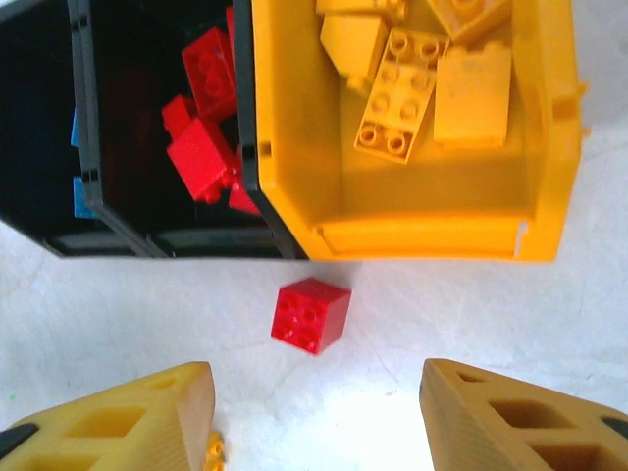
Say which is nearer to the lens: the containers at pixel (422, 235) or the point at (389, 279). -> The containers at pixel (422, 235)
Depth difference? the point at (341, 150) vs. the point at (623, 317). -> 53 millimetres
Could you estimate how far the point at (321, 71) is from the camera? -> 212 millimetres
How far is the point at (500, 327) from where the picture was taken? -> 208 millimetres
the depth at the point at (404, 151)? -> 203 millimetres
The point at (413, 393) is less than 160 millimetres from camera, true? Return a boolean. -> False
